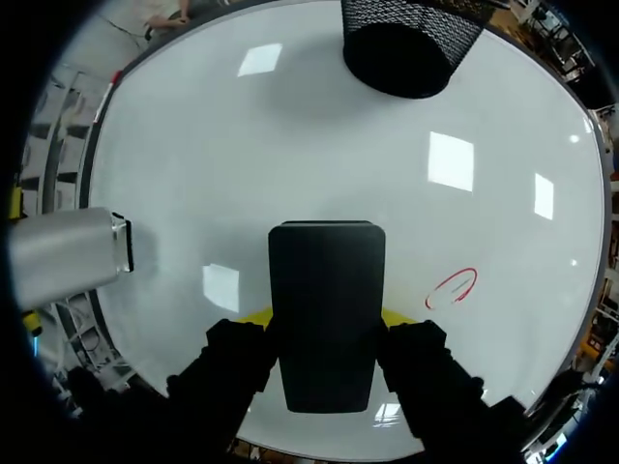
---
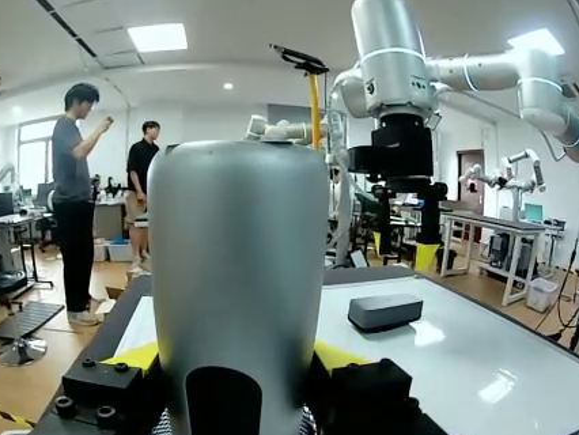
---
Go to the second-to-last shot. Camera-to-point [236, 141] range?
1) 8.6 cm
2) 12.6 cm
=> 2
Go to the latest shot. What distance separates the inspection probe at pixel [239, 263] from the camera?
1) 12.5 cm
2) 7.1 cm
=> 2
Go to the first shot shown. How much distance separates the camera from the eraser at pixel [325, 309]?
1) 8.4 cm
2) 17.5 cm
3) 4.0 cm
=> 1
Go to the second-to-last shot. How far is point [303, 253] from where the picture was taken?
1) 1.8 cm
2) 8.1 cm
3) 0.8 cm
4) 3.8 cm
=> 2
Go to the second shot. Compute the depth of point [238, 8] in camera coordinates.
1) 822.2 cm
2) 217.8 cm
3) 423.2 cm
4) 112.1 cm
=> 2
